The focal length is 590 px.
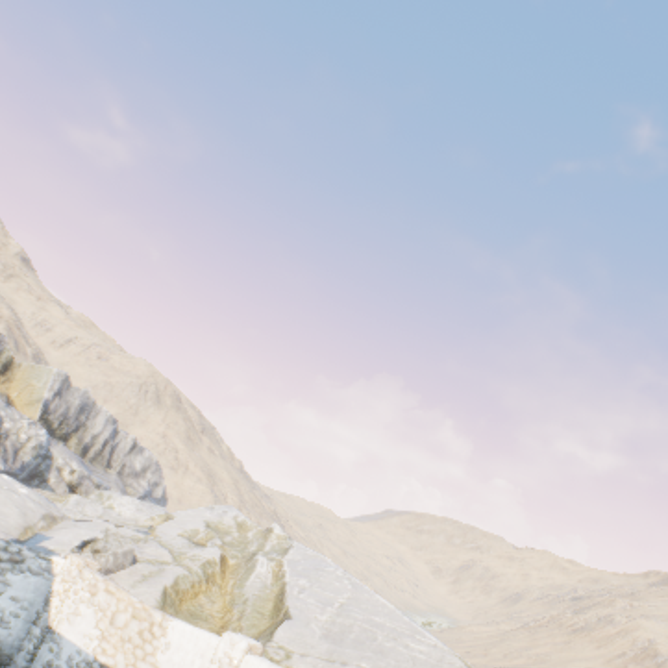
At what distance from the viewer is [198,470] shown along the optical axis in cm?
8017

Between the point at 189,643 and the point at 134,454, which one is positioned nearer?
the point at 189,643

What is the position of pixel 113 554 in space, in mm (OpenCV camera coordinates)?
(-6668, 6985, 18453)

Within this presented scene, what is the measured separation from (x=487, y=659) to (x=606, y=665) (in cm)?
1359

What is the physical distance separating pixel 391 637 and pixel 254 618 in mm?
4394

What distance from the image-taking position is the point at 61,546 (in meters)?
17.1

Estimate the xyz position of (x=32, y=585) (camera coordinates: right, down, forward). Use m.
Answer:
(-7.71, 6.70, 15.68)

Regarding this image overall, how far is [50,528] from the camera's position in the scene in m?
20.3

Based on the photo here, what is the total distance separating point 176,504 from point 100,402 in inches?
810

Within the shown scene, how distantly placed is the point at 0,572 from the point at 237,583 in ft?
22.3

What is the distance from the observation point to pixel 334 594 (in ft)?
58.4

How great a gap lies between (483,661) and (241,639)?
209 ft

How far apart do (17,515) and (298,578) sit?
29.7 ft

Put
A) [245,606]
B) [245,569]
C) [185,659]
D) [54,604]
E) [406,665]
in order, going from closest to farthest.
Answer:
[185,659], [406,665], [54,604], [245,606], [245,569]

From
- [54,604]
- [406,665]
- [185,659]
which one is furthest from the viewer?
[54,604]

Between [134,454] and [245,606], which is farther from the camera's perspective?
[134,454]

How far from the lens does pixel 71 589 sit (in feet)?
50.0

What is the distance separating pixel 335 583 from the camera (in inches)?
738

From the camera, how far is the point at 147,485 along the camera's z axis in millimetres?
44459

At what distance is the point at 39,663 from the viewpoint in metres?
14.4

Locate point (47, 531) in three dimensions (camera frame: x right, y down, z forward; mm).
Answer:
(-8737, 6367, 18953)

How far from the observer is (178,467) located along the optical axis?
3069 inches

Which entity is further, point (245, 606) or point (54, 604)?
point (245, 606)
